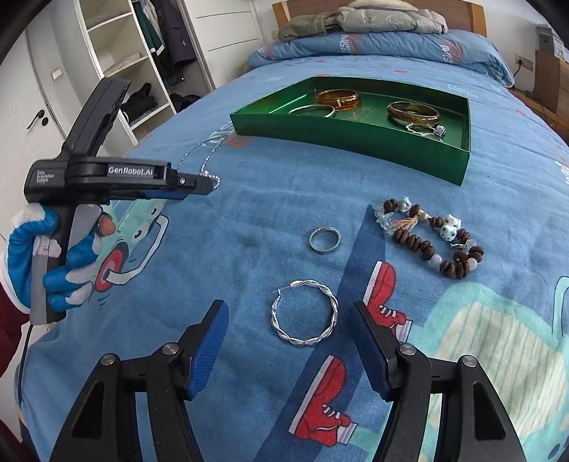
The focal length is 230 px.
Depth estimate for the point at (431, 111), please. Answer in m. 0.237
Depth estimate for the point at (226, 417), please. Answer in m. 0.093
Depth estimate for the point at (334, 132), please. Answer in m. 0.211
Depth estimate for the point at (143, 298), please. Answer in m. 0.168
Depth estimate for the point at (476, 324), please. Answer in m. 0.087
Depth estimate for the point at (137, 92), please. Answer in m. 0.996
Can you tell how far the point at (289, 284) is from the camera? Answer in m. 0.137
